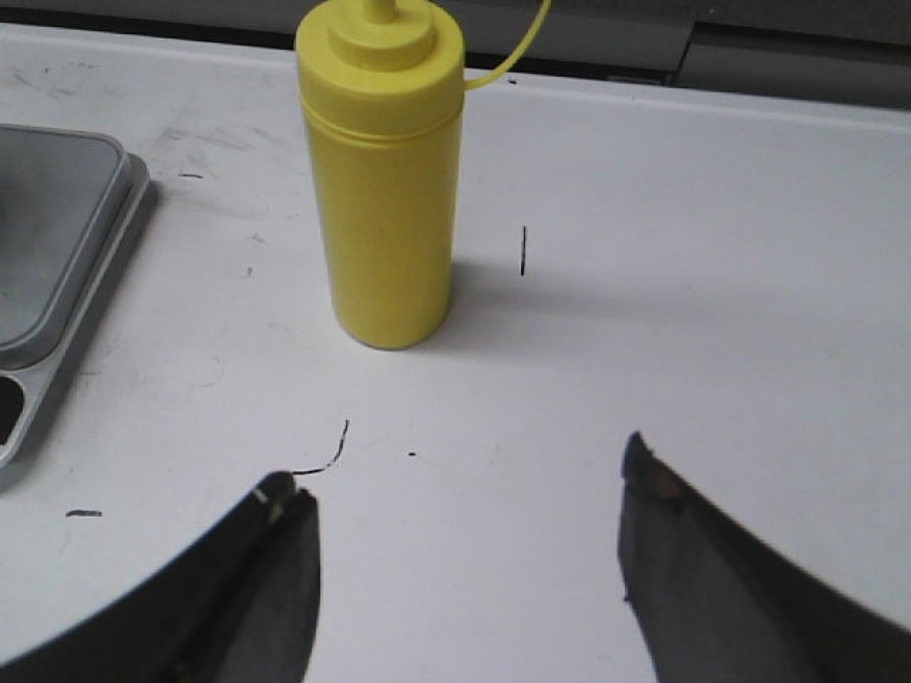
Query: Would the gripper still be short of the bottle after advancing 30 cm in the direction it points? Return a boolean.
Result: false
Query: Does the ray from the fingers go within 4 cm of the bottle? Return a boolean.
Result: false
